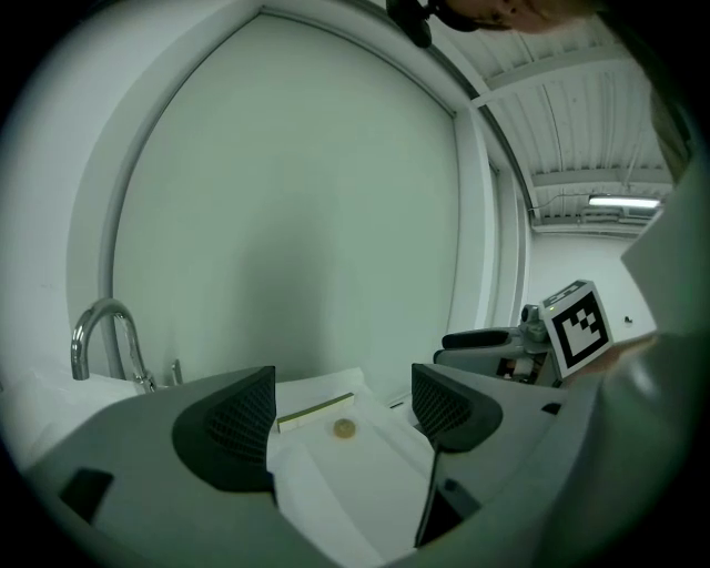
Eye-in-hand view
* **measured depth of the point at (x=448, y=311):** 94.6 centimeters
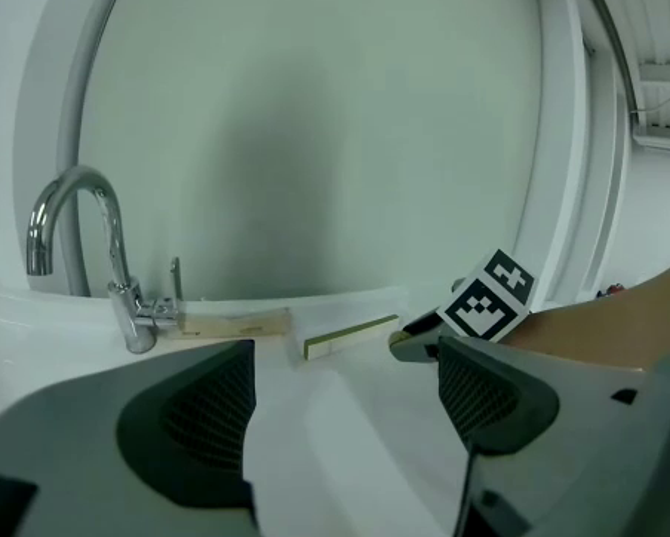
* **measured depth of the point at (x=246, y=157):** 40.3 centimeters
